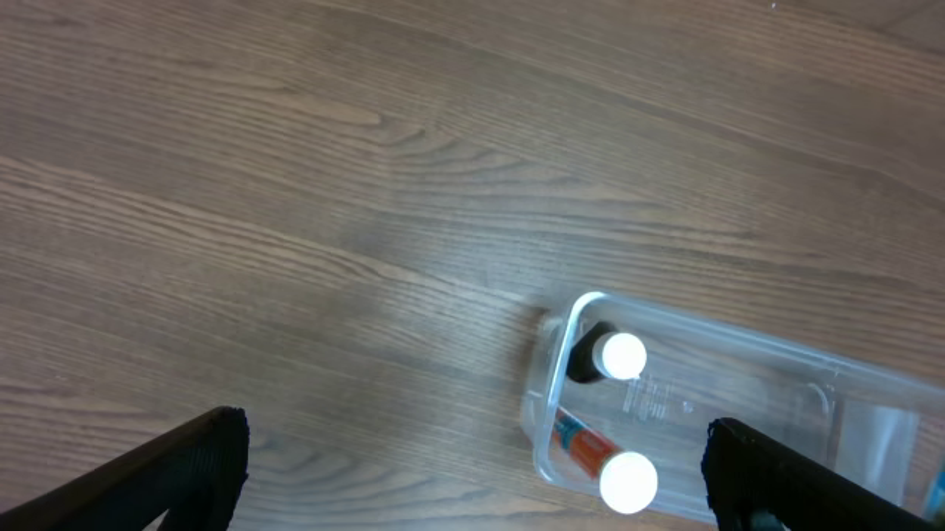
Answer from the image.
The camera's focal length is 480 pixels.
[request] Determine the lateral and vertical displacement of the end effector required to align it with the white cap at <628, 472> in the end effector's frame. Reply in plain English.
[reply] It's 0.087 m to the right and 0.150 m down in the gripper's frame.
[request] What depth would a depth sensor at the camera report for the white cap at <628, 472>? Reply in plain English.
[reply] Roughly 0.269 m from the viewpoint.
